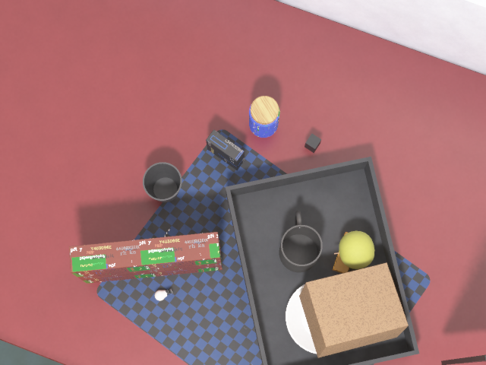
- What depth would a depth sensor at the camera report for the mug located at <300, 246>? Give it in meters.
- around 2.03 m
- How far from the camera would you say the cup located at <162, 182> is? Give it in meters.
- around 2.07 m
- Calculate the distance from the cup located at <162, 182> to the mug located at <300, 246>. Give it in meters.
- around 0.32 m
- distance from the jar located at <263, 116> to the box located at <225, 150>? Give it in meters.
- around 0.10 m
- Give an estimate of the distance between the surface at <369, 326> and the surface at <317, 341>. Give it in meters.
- around 0.11 m
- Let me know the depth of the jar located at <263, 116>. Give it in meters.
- around 1.98 m
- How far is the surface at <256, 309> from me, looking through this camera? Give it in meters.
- around 2.01 m
